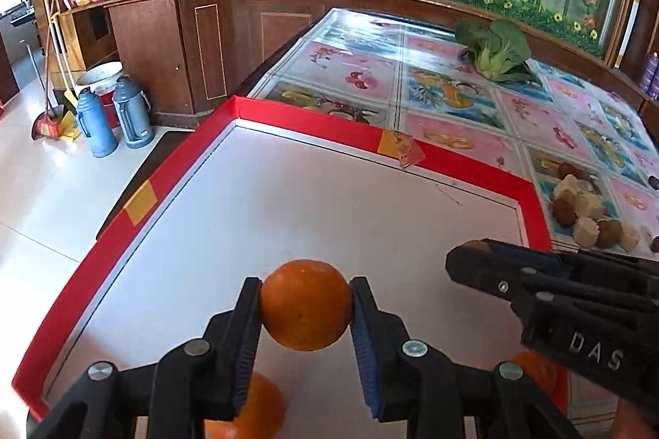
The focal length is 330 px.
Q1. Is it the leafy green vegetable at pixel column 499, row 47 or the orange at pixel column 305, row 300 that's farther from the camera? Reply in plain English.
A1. Probably the leafy green vegetable.

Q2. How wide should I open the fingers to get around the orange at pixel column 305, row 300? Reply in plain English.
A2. It's about 0.03 metres across.

